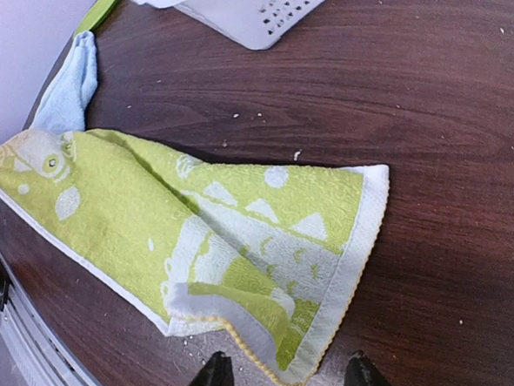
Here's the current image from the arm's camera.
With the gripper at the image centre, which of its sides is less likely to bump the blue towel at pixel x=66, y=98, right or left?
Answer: Right.
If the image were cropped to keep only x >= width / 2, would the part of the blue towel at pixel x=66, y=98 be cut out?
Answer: Yes.
